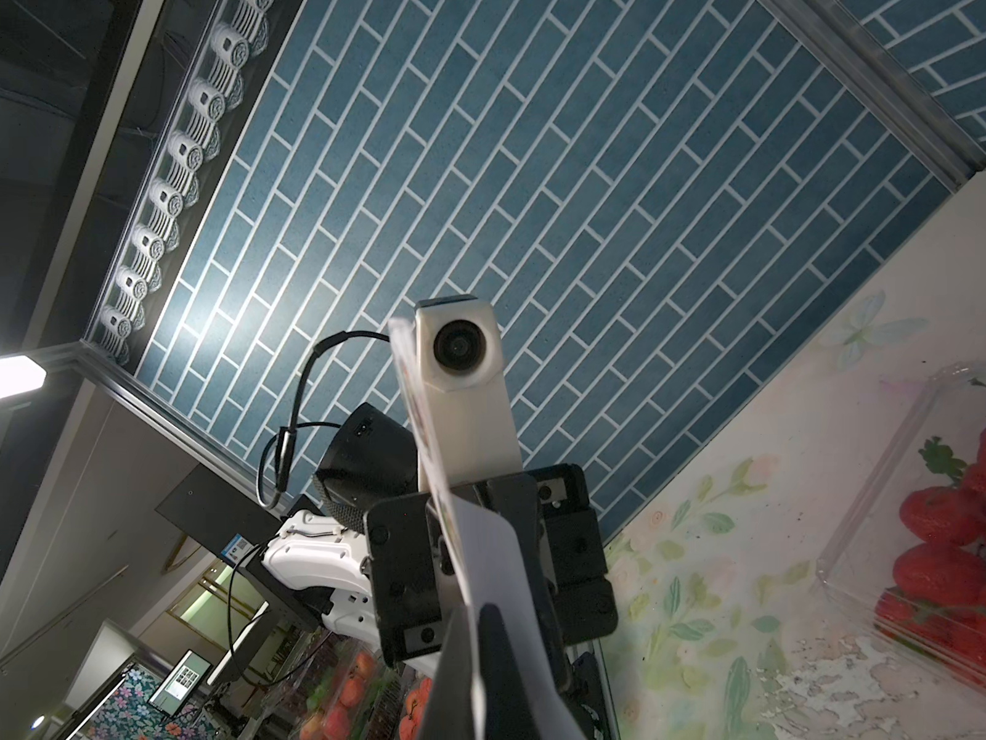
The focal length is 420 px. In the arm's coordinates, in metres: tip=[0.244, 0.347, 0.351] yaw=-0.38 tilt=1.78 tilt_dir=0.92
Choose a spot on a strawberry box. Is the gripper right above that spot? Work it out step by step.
Strawberry box: pixel (937, 563)
Spot straight below the gripper: below the picture
Gap right in the picture ≈ 0.127 m
Gap up in the picture ≈ 0.159 m
Picture right, in the arm's axes = (cos(yaw), sin(yaw)) = (cos(-0.38), sin(-0.38)) = (0.929, -0.371)
Picture up, in the arm's axes = (-sin(yaw), cos(yaw)) = (0.371, 0.929)
Move = gap right · picture right + gap up · picture up = 0.127 · (0.929, -0.371) + 0.159 · (0.371, 0.929) = (0.177, 0.101) m
Goal = tip + move = (0.244, 0.347) + (0.177, 0.101) = (0.421, 0.448) m
Distance to move = √(0.177² + 0.101²) = 0.204 m
Lined up (within 0.02 m)? 0.204 ≥ 0.02, so no
